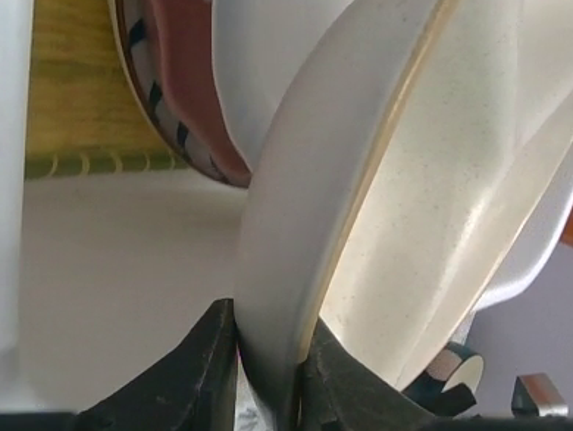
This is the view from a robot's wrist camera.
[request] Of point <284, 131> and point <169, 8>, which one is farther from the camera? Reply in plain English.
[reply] Checking point <169, 8> against point <284, 131>, the farther from the camera turns out to be point <169, 8>.
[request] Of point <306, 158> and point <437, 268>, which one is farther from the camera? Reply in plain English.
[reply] Of the two, point <437, 268> and point <306, 158>, the farther is point <437, 268>.
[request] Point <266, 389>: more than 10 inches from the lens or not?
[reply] Nope
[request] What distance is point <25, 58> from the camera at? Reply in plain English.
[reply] Point <25, 58> sits 4.2 inches from the camera.
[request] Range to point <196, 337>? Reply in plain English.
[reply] Point <196, 337> is at a depth of 4.4 inches.
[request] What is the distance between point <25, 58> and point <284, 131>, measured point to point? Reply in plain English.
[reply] A string stretched from point <25, 58> to point <284, 131> would measure 2.0 inches.
